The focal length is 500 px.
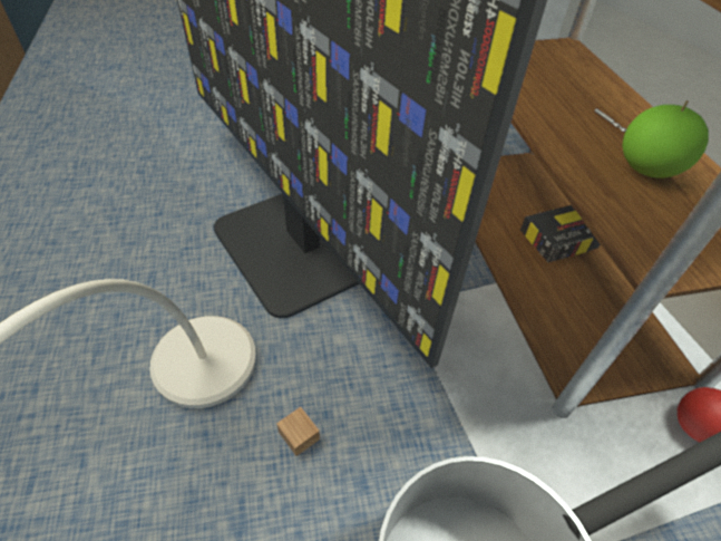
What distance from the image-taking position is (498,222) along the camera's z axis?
0.769m

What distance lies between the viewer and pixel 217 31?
0.619 meters

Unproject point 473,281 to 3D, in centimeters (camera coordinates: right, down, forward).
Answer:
(15.6, 1.5, 69.8)

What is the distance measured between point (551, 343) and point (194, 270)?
0.482 meters

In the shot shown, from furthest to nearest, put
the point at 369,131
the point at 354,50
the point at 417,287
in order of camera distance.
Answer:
the point at 417,287 → the point at 369,131 → the point at 354,50

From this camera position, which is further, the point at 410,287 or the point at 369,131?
the point at 410,287

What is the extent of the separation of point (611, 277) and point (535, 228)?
0.397ft

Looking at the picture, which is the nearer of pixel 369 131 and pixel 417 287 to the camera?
pixel 369 131

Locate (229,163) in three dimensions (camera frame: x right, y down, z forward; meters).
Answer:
(-0.227, -0.185, 0.858)

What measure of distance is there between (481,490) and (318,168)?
1.176 ft

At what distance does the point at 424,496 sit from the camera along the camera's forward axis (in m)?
0.476

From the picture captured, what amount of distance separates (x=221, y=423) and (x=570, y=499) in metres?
0.373

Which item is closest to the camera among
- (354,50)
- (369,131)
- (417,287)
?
(354,50)

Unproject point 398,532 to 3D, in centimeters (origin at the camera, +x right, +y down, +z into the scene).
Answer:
(3.6, 25.1, 47.3)

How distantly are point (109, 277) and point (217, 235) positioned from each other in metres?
0.158

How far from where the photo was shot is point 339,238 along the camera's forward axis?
0.552m

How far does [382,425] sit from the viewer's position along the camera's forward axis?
0.551 metres

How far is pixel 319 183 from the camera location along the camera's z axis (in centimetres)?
54.0

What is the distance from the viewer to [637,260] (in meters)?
0.448

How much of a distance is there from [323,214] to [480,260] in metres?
0.273

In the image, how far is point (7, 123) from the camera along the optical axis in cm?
91.7

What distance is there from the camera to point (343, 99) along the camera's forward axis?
1.396 ft
